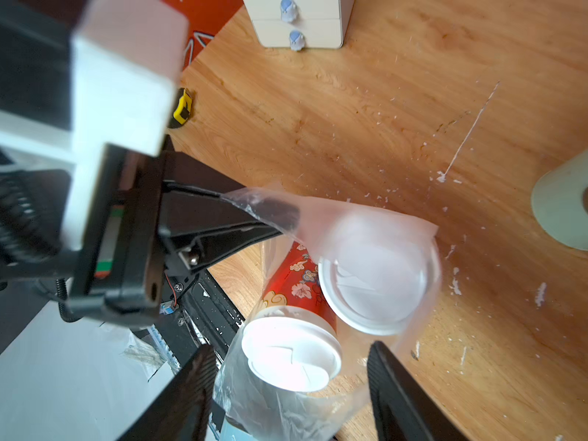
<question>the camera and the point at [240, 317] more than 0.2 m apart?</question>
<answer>yes</answer>
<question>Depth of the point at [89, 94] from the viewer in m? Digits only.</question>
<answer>0.062</answer>
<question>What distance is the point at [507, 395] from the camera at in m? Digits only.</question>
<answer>0.288</answer>
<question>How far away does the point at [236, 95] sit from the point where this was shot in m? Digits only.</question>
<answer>0.504</answer>
